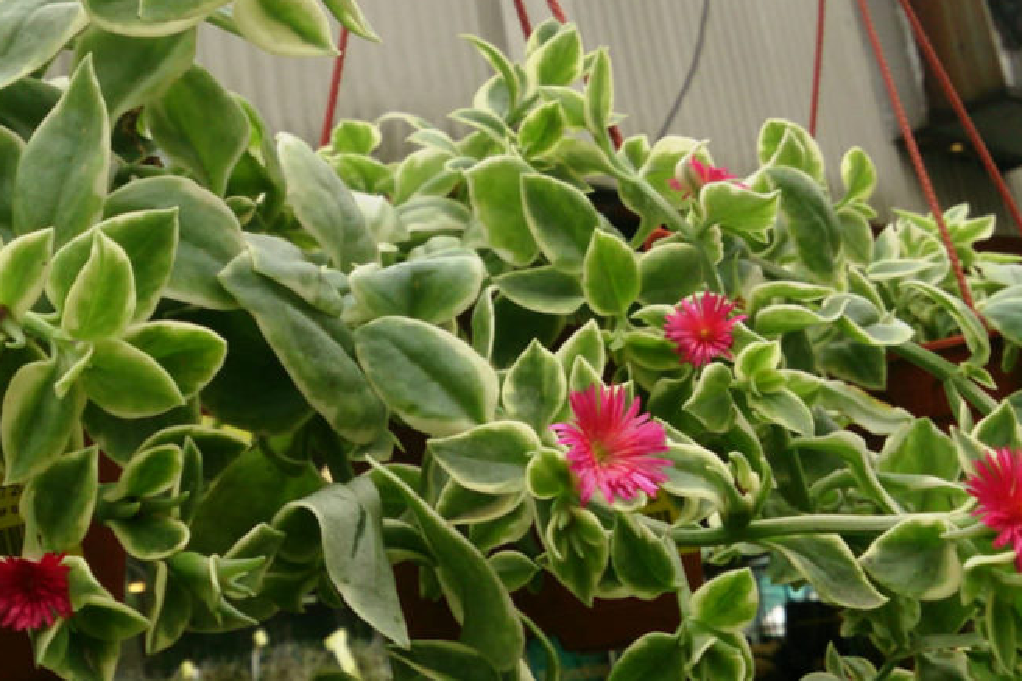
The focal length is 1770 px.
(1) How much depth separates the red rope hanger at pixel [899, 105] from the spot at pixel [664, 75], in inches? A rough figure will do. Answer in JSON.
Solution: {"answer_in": 39}
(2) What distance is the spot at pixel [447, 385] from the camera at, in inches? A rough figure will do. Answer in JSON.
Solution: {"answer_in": 26}
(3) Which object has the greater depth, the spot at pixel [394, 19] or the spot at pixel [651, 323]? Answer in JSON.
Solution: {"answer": "spot at pixel [394, 19]"}
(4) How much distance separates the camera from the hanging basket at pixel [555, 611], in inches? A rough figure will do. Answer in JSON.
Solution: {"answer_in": 34}
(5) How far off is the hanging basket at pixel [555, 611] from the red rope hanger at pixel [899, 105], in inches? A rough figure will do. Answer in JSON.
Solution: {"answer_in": 16}
